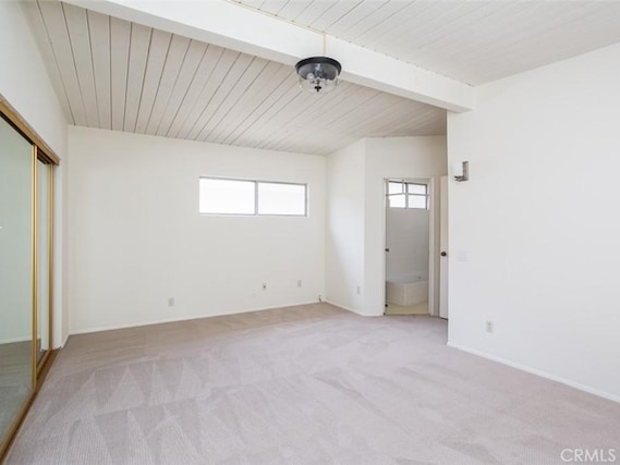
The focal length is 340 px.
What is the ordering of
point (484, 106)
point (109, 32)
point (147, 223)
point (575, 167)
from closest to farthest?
1. point (109, 32)
2. point (575, 167)
3. point (484, 106)
4. point (147, 223)

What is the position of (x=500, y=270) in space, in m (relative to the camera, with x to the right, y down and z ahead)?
(1.79, 0.36, 3.16)

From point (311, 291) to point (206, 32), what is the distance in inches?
172

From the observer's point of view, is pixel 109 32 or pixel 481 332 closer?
pixel 109 32

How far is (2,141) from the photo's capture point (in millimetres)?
1933

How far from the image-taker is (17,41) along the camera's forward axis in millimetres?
1994

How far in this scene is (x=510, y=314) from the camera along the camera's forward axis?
3083 mm

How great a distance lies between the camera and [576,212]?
2660 mm

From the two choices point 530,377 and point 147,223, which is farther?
point 147,223

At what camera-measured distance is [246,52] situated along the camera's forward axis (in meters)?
2.26

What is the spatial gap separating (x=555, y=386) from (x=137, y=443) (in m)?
3.03

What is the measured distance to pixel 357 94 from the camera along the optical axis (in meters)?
3.26

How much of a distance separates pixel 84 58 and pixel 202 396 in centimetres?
270

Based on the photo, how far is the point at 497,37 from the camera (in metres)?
2.39

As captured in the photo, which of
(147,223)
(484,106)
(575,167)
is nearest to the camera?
(575,167)

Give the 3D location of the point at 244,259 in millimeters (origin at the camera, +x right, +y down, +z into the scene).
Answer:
(-995, 415, 5184)

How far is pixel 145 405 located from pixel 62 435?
0.48 meters

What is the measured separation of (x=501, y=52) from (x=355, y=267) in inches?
127

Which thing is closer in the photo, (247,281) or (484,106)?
(484,106)

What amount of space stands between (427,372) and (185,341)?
256 cm

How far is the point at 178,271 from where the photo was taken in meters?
4.71

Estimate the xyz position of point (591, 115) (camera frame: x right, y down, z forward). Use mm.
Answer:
(2161, -896, 2583)

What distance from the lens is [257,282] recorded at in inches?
208
